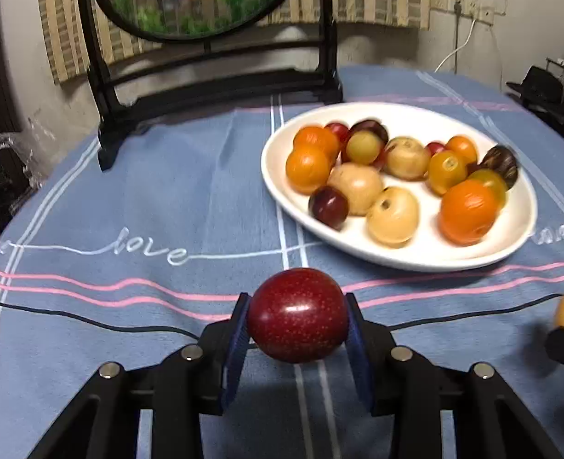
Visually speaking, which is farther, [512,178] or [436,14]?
[436,14]

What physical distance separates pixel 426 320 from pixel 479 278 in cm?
5.9

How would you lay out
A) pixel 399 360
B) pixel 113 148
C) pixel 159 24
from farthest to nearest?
pixel 113 148 > pixel 159 24 > pixel 399 360

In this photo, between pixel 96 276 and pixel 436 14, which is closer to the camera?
pixel 96 276

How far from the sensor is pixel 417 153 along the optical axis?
0.23 metres

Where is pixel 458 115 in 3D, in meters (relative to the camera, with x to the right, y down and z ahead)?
(0.258, -0.168, 0.332)

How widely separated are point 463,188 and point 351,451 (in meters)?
0.18

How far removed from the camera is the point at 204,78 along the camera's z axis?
0.93 m

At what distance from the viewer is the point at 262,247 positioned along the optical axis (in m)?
0.21

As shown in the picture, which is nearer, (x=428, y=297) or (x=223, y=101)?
(x=428, y=297)

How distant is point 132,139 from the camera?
37.9cm

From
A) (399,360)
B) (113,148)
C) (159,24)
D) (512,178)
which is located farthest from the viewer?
(113,148)

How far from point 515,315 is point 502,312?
12 millimetres

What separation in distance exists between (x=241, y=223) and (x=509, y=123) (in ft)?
1.43

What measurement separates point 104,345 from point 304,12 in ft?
3.25

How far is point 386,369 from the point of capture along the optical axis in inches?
2.85

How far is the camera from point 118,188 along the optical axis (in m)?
0.28

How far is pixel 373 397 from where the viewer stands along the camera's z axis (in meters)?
0.06

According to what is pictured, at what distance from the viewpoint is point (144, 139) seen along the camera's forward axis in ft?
1.21

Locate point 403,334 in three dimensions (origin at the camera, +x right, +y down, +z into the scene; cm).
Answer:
(7.1, 6.2, 14.8)

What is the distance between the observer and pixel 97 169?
32.5 cm

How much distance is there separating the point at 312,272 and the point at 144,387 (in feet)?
0.24

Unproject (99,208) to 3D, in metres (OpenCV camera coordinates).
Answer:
(-0.196, -0.022, 0.258)
